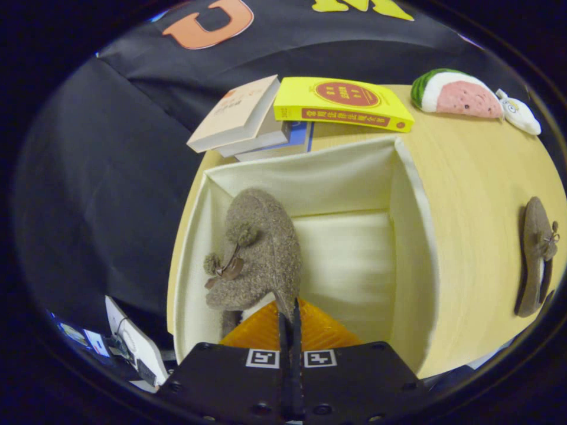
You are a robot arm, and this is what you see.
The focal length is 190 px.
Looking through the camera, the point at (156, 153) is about 620 mm away.
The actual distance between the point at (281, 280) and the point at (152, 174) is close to 774 mm.
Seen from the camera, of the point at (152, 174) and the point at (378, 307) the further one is the point at (152, 174).
